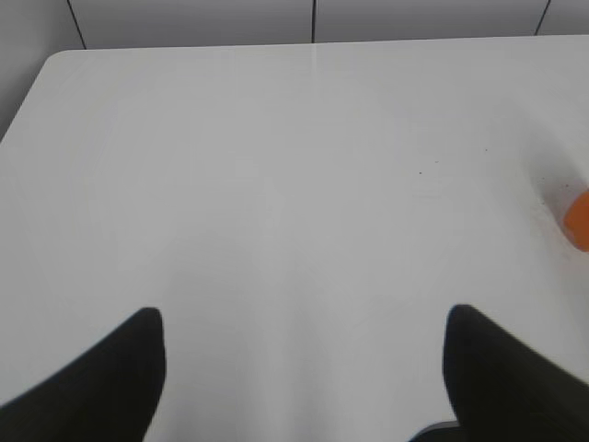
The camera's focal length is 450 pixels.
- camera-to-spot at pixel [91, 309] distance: 38 cm.
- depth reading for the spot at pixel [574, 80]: 63 cm.
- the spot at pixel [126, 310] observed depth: 38 cm.
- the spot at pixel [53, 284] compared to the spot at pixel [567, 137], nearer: The spot at pixel [53, 284].
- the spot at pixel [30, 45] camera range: 65 cm.
